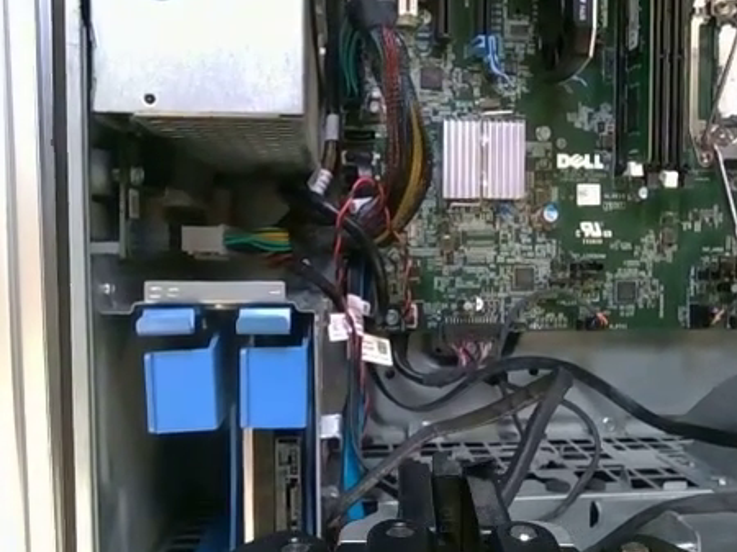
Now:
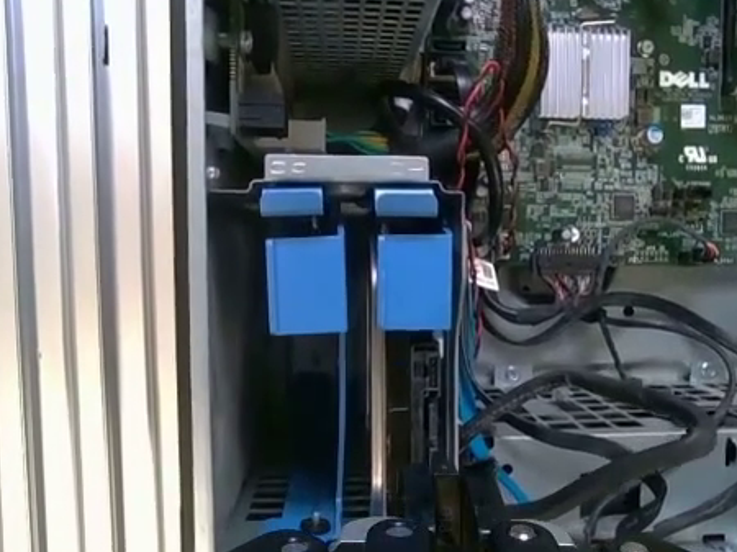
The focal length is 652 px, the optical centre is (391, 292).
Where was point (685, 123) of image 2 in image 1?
[581, 201]
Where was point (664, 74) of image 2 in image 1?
[561, 156]
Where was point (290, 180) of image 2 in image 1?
[166, 303]
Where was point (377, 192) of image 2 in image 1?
[241, 312]
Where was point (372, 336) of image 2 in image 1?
[243, 428]
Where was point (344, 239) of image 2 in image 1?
[215, 350]
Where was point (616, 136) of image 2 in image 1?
[517, 214]
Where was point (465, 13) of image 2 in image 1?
[373, 107]
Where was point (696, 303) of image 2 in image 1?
[597, 363]
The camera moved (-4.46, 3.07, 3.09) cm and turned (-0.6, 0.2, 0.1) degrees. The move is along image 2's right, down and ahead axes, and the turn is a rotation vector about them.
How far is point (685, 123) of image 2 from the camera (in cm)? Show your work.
Same point in image 1: (581, 201)
Lens distortion: small
Corrected for the turn = (581, 201) rotated by (0.6, -0.2, -0.1) degrees = (579, 194)
Parallax in x = 579 - 685 = -106 px
Pixels from centre = 579 - 391 = 188 px
Depth = (focal length × move right - pixels from centre × move ahead) / parallax = (652 × (-4.46) - 188 × 3.09) / (-106) = (-2907.92 - 580.92) / (-106) = -3488.84 / (-106) = 32.9 cm
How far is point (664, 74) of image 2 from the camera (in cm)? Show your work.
Same point in image 1: (561, 156)
Lens distortion: small
Corrected for the turn = (561, 156) rotated by (0.6, -0.2, -0.1) degrees = (559, 149)
Parallax in x = 559 - 664 = -105 px
Pixels from centre = 559 - 391 = 168 px
Depth = (focal length × move right - pixels from centre × move ahead) / parallax = (652 × (-4.46) - 168 × 3.09) / (-105) = (-2907.92 - 519.12) / (-105) = -3427.04 / (-105) = 32.6 cm
